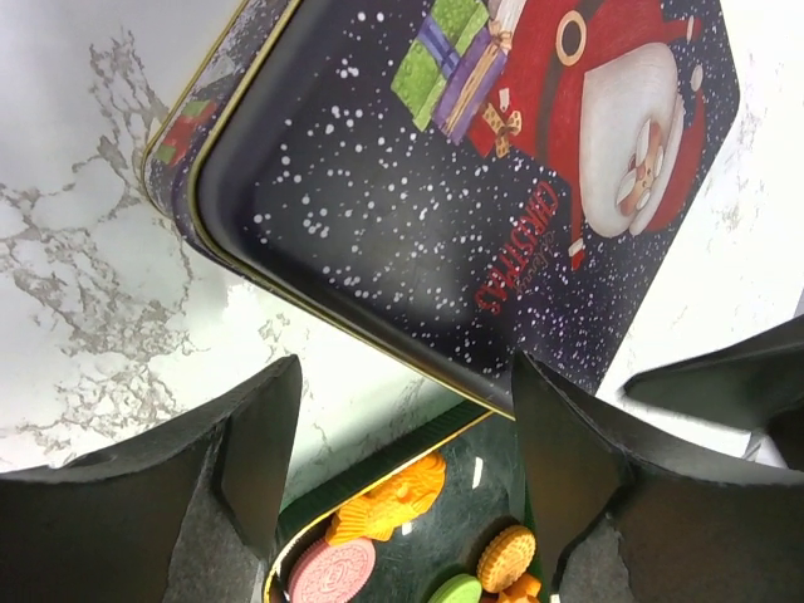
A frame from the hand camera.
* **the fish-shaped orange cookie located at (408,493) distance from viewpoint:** 228 mm
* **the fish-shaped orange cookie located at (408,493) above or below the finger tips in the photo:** below
